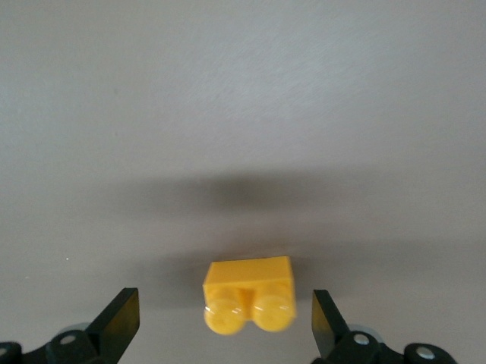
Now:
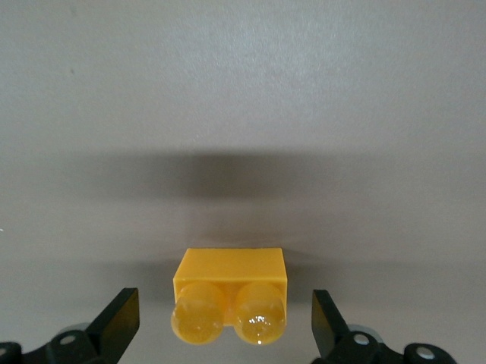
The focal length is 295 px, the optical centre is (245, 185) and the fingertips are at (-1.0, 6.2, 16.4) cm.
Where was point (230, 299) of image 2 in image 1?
[248, 298]
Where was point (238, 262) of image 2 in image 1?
[253, 270]
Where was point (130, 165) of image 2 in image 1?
[159, 193]
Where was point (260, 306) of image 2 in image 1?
[272, 302]
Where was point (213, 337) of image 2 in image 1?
[238, 329]
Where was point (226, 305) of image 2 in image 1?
[246, 303]
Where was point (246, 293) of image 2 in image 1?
[261, 293]
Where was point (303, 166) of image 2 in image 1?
[306, 184]
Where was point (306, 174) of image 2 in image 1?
[307, 191]
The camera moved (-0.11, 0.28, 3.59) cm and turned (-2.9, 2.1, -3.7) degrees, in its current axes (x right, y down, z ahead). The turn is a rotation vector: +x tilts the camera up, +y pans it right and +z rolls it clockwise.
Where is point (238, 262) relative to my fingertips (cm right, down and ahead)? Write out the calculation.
Match in image 1: (253, 270)
Lens distortion: small
With the camera's turn undone = (253, 270) rotated by (2.9, -2.1, 3.7) degrees = (237, 254)
Shift in y = 254 - 262 = -8 px, too small to triangulate
Depth ≈ 17.4 cm
Right of the camera = (x - centre x) * depth / focal length = (238 - 245) * 17.4 / 295 = -0.4 cm
Down from the camera = (y - centre y) * depth / focal length = (262 - 185) * 17.4 / 295 = 4.5 cm
Offset = (right, down, depth) - fingertips = (-0.4, 4.5, 17.4) - (-1.0, 6.2, 16.4) = (0.6, -1.7, 1.0) cm
Would closing now pinch that exact spot? maybe
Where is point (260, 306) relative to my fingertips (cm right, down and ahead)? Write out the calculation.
Match in image 1: (272, 302)
Lens distortion: small
With the camera's turn undone = (272, 302) rotated by (2.9, -2.1, 3.7) degrees = (254, 286)
Shift in y = 286 - 306 = -20 px
Pixels from centre = 286 - 185 = 101 px
Depth = (focal length * move down - pixels from centre * move ahead) / shift = (295 * 0.28 - 101 * 3.59) / (-20) = (82.6 - 362.59) / (-20) = -279.99 / (-20) = 14.0 cm
Right of the camera = (x - centre x) * depth / focal length = (260 - 245) * 14.0 / 295 = 0.7 cm
Down from the camera = (y - centre y) * depth / focal length = (306 - 185) * 14.0 / 295 = 5.7 cm
Offset = (right, down, depth) - fingertips = (0.7, 5.7, 14.0) - (-1.0, 6.2, 16.4) = (1.7, -0.5, -2.4) cm
Would closing now pinch that exact spot? yes
